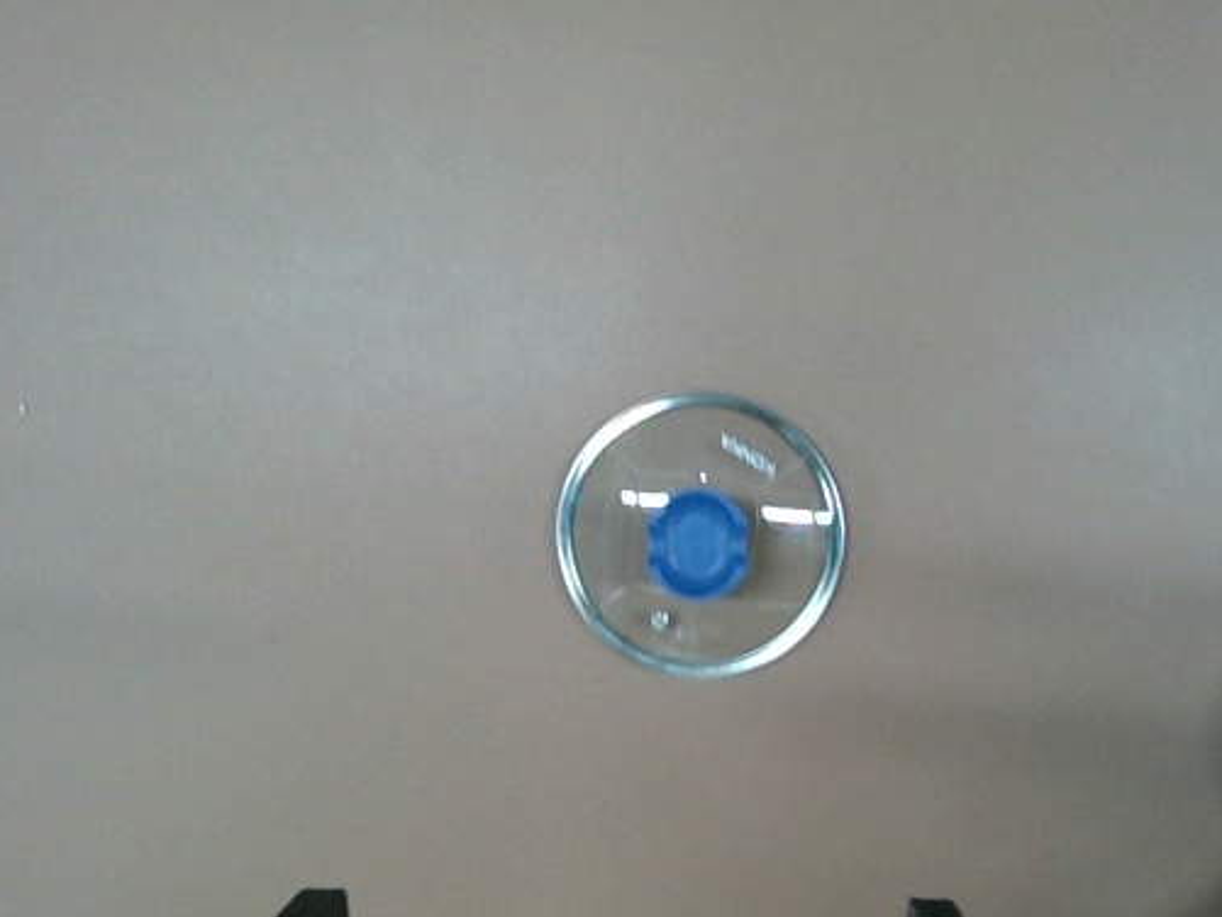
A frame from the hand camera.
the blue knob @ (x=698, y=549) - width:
2.0 inches
